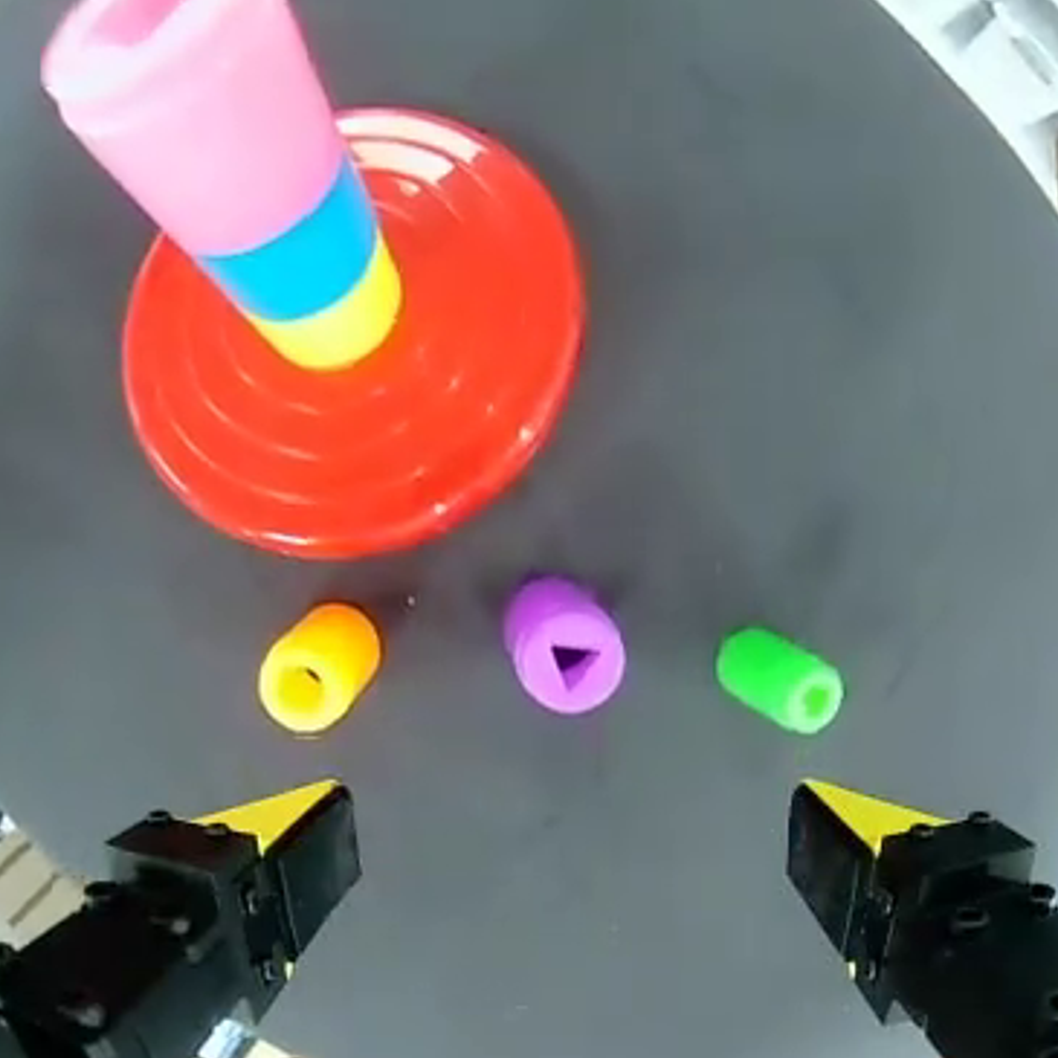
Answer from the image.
Question: Would it be correct to say the pink cylinder located at (221, 169) sits farther from the lens than the green cylinder located at (784, 682)?
Answer: no

Question: Suppose the gripper picks items starting from the bottom of the frame and working up. Which of the green cylinder located at (784, 682) or the pink cylinder located at (221, 169) does it pick first?
Answer: the green cylinder

Question: With only leftward moves allowed in the camera's view, which of the pink cylinder located at (221, 169) or the green cylinder located at (784, 682) should be moved to close the gap between them?
Answer: the green cylinder

Question: To pass between the pink cylinder located at (221, 169) and the green cylinder located at (784, 682) without going around either, which side of the green cylinder located at (784, 682) should the fingers skim past, right or left?
Answer: left

Question: If the pink cylinder located at (221, 169) and the green cylinder located at (784, 682) were towed in a line straight toward the camera, would the pink cylinder located at (221, 169) be in front?
Answer: yes

